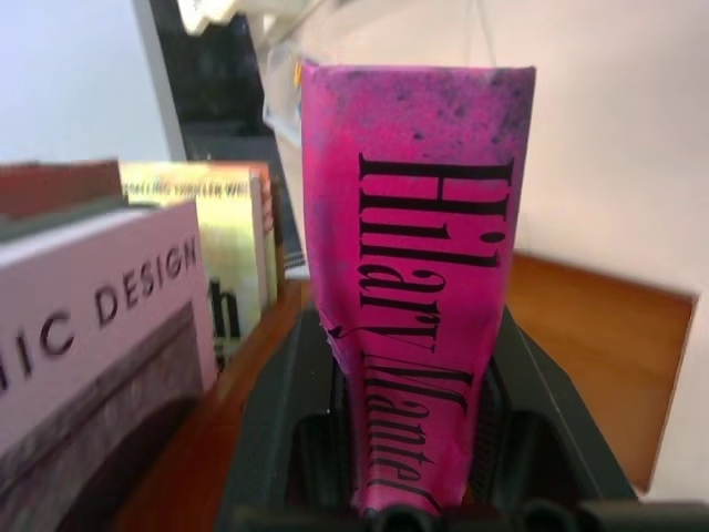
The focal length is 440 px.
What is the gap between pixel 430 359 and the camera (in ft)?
0.214

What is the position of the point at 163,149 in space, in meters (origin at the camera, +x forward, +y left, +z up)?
(0.714, 0.312, 0.199)

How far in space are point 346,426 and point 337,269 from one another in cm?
2.5

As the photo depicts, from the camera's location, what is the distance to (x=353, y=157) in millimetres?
56

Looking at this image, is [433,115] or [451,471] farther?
[451,471]

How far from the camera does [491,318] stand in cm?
6.2

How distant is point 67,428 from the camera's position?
0.104 m

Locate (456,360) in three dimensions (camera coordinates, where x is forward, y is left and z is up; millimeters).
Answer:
(65, -15, -14)

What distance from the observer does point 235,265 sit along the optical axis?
0.784ft

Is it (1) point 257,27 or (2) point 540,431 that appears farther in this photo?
(1) point 257,27

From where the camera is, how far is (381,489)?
8.1cm

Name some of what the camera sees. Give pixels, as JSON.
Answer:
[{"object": "pale design book", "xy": [99, 323]}, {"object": "yellowish book", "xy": [226, 237]}]

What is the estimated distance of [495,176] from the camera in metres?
0.055

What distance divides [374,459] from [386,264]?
39mm

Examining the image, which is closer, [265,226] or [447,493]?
[447,493]

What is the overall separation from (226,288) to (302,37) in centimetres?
41.6

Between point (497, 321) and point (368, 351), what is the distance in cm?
1.9

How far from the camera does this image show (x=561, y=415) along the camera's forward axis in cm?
6.1
